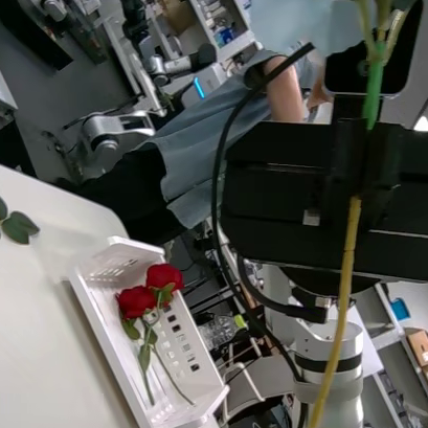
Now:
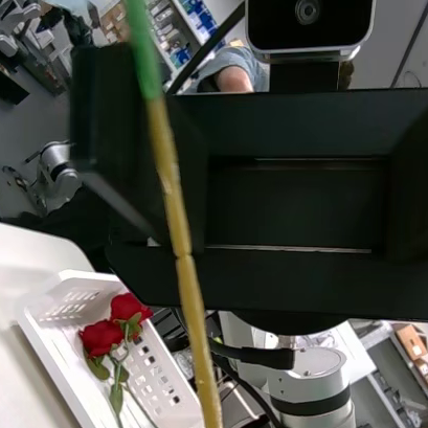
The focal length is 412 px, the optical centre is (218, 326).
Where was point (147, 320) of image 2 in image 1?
[177, 291]
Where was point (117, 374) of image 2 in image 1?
[147, 336]
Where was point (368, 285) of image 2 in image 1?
[388, 256]
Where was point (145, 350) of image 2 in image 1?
[173, 318]
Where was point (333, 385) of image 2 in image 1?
[348, 350]
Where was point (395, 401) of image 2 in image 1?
[398, 404]
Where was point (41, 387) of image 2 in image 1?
[83, 338]
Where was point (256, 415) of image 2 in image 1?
[263, 398]
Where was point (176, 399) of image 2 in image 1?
[195, 367]
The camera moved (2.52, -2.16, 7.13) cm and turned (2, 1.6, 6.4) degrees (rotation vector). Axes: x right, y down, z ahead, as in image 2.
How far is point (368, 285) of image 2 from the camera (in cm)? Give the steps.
Same point in image 1: (388, 256)
Lens distortion: small
With the camera's turn undone = (388, 256) rotated by (-2, -1.6, -6.4) degrees = (366, 254)
Disparity in y = 254 - 285 = -31 px
Pixels from centre = 254 - 326 = -72 px
Depth = (focal length × move down - pixels from centre × move ahead) / disparity = (412 × (-2.16) - (-72) × 7.13) / (-31) = (-889.92 - (-513.36)) / (-31) = -376.56 / (-31) = 12.1 cm
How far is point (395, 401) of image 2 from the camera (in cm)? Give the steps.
Same point in image 1: (398, 404)
Lens distortion: small
With the camera's turn undone = (398, 404) rotated by (-2, -1.6, -6.4) degrees = (394, 398)
Disparity in y = 398 - 401 = -3 px, too small to triangulate
Depth ≈ 488.9 cm
